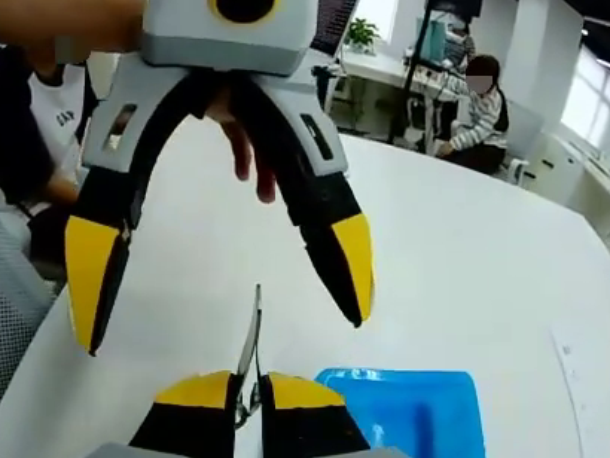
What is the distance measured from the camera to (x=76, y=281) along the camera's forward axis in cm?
9.1

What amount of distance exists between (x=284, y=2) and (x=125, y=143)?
0.086 meters

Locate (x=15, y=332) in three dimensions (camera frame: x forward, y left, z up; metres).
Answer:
(0.173, 0.244, -0.091)

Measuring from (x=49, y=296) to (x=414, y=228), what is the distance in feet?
1.447

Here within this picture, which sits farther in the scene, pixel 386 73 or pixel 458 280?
pixel 386 73

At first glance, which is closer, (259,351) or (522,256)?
(259,351)

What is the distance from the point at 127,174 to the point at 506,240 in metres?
0.556

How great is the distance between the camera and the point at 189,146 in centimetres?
47.4

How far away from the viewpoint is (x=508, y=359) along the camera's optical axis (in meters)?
0.273

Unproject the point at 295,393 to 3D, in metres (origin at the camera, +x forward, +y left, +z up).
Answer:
(0.092, 0.002, -0.053)

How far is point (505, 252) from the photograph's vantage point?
43.5 cm

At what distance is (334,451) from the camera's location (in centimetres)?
6.2

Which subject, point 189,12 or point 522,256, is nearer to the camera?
point 189,12

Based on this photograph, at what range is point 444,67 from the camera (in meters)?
1.493

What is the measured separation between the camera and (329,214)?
0.137 metres

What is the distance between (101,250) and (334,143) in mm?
115

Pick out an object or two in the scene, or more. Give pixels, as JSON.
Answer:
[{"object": "tweezers", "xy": [247, 362]}]

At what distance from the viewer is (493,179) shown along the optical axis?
2.239 feet
